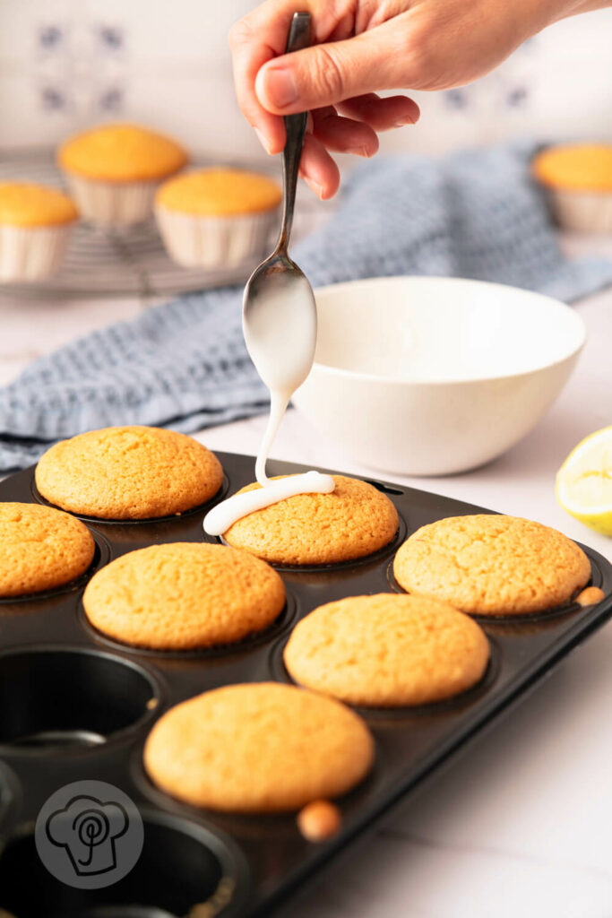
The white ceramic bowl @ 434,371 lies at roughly 74.4 centimeters from the camera.
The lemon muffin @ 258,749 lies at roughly 45.5 centimeters from the camera.
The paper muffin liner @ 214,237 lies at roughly 97.0 centimeters from the camera.
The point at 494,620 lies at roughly 53.2 centimeters from the camera.
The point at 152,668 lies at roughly 50.3 centimeters from the camera.
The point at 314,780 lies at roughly 44.9 centimeters from the camera.
